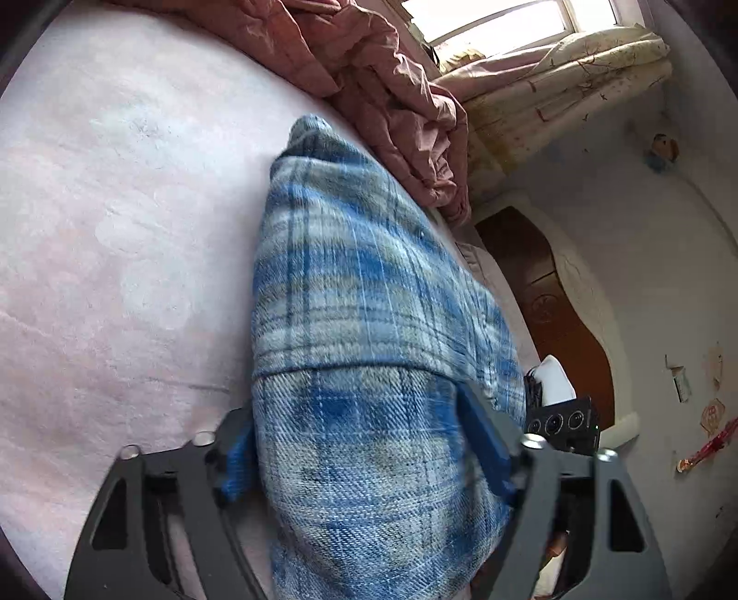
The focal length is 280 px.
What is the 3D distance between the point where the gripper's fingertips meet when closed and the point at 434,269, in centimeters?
6.6

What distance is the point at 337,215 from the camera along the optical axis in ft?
0.395

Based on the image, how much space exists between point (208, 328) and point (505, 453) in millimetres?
118

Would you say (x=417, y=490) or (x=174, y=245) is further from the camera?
(x=174, y=245)

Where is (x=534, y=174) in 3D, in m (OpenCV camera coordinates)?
(1.014, -0.803, 1.353)

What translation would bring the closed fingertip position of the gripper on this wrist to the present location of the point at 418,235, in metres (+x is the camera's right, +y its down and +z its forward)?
(0.030, -0.077, 0.028)

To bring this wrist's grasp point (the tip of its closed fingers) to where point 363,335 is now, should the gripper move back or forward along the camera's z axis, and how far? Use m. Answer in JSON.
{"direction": "back", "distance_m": 0.039}

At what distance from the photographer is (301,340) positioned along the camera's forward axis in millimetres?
86

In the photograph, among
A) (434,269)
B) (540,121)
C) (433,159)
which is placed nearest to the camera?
(434,269)

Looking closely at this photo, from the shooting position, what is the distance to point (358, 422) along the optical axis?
0.077 m

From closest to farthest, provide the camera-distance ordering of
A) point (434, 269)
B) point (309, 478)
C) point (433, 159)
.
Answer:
1. point (309, 478)
2. point (434, 269)
3. point (433, 159)

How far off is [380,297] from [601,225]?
166.6cm

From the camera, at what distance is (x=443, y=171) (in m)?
0.707

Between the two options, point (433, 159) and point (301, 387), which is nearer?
point (301, 387)

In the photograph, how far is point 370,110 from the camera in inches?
19.48

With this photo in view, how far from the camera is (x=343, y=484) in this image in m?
0.066

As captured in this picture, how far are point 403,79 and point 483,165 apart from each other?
0.817m

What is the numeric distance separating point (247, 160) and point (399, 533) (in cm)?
22.5

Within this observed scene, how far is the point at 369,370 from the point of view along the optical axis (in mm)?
85

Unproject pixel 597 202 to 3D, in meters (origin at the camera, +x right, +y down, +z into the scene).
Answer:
(1.312, -0.600, 1.130)

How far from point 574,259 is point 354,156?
1.455 metres

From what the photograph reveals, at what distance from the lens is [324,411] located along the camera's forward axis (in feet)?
0.249

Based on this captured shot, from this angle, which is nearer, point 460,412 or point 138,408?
point 138,408

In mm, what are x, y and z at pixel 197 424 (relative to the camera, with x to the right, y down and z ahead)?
(-60, 42, 82)

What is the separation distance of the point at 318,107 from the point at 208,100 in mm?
292

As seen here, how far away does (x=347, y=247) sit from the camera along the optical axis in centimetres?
11.0

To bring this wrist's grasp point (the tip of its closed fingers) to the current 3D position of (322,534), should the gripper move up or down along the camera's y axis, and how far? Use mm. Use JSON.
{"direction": "down", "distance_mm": 25}
